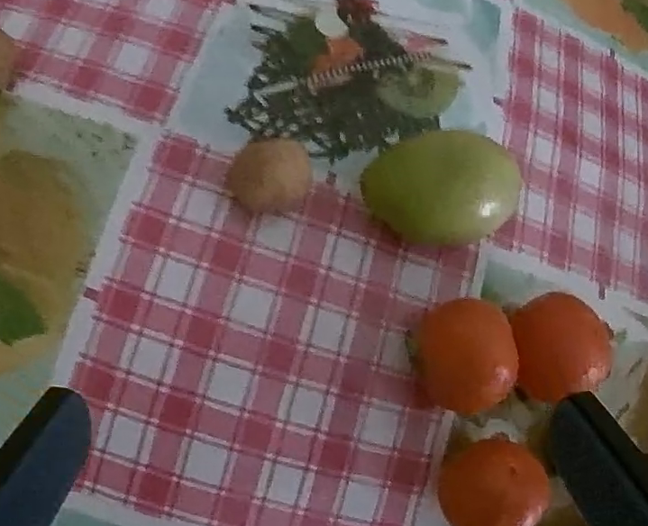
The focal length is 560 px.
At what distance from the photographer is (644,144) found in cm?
23.3

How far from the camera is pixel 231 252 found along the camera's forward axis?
0.577 feet

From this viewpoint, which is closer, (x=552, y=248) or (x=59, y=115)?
(x=59, y=115)

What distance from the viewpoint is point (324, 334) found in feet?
0.58

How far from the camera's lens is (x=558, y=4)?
0.24 meters

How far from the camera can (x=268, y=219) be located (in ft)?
0.59

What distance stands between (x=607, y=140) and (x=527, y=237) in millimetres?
72

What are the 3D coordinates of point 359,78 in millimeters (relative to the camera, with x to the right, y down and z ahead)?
(13, -69, 200)

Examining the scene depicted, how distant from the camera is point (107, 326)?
16.1 centimetres

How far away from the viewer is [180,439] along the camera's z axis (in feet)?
0.52

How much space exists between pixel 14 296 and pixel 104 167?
0.05 m

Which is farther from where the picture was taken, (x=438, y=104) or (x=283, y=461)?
(x=438, y=104)

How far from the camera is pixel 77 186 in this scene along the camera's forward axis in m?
0.17

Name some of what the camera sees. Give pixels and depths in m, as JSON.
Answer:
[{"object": "green tomato-like fruit", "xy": [439, 186], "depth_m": 0.164}]

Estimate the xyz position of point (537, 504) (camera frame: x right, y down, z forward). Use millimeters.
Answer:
(68, 78, 157)

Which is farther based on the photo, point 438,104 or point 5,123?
point 438,104

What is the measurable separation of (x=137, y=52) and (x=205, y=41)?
0.083 ft

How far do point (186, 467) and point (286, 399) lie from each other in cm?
3.8
